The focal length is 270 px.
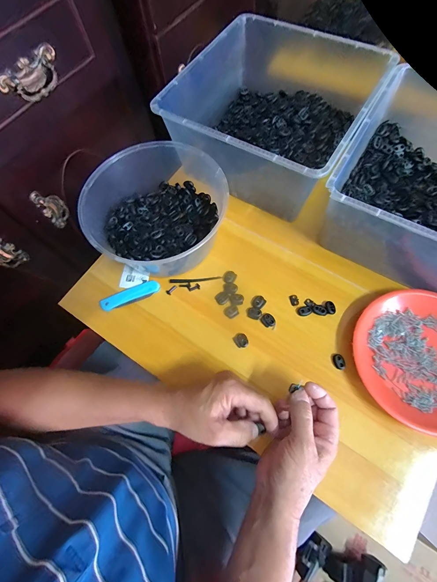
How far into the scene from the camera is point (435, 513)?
0.83m

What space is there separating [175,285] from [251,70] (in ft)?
1.68

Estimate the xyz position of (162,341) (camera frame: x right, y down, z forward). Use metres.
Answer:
(-0.091, 0.082, 0.439)

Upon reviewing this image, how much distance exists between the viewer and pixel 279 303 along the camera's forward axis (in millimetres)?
438

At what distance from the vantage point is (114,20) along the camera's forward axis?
1.303ft

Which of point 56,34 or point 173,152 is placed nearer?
point 56,34

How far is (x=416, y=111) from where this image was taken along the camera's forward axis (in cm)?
60.6

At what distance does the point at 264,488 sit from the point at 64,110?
57.3 centimetres

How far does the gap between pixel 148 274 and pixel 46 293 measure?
301 mm

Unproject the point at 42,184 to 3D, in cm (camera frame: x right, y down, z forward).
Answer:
(-30.2, -18.3, 46.2)

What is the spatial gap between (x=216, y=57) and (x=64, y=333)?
68.5 cm

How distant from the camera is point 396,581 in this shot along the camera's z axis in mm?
503

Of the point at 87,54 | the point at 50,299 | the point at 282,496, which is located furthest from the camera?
the point at 50,299

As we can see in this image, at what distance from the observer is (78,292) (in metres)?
0.47

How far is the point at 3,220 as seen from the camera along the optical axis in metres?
0.45

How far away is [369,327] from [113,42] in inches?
22.92

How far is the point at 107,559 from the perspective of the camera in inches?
9.59

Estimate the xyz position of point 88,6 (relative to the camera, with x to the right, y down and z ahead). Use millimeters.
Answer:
(-176, -387, 367)

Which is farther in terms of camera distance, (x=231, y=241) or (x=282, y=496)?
(x=231, y=241)

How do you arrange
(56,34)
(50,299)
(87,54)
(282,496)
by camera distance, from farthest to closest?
(50,299)
(87,54)
(56,34)
(282,496)

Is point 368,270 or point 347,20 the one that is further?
point 347,20

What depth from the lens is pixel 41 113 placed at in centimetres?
38.8

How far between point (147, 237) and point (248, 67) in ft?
1.45
